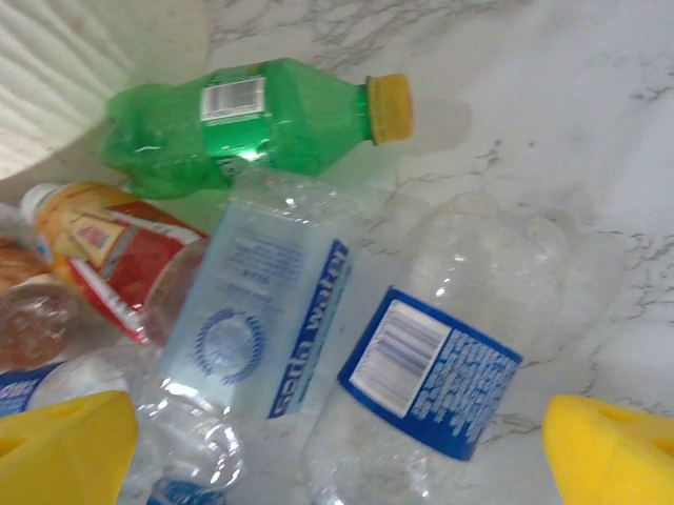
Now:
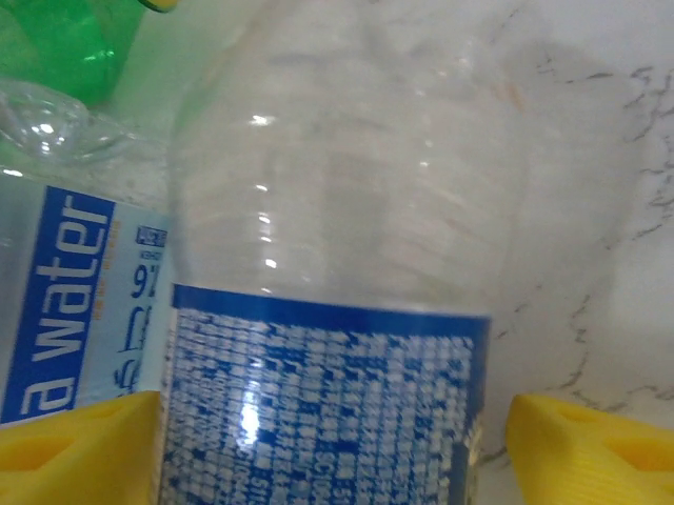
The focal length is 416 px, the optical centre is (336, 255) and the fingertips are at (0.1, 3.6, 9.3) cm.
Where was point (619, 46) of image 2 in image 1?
[627, 220]
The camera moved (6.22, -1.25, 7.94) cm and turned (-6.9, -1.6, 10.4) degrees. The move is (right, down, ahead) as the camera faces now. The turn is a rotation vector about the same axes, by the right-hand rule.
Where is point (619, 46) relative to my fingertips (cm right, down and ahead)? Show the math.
Same point in image 1: (627, 220)
Lens distortion: small
Corrected for the turn = (627, 220) rotated by (6.9, 1.6, -10.4) degrees = (636, 112)
Parallax in y = 112 - 46 = 66 px
Pixels from centre = 112 - 255 = -143 px
Depth = (focal length · move down - pixels from centre · move ahead) / parallax = (416 · (-1.25) - (-143) · 7.94) / 66 = (-520 - (-1135.42)) / 66 = 615.42 / 66 = 9.3 cm
Right of the camera = (x - centre x) · depth / focal length = (619 - 336) · 9.3 / 416 = 6.3 cm
Down from the camera = (y - centre y) · depth / focal length = (46 - 255) · 9.3 / 416 = -4.7 cm
From the fingertips = (right, down, depth) - fingertips = (6.3, -4.7, 9.3) - (0.1, 3.6, 9.3) = (6.2, -8.3, 0.0) cm
Would the fingertips close on that exact spot? no
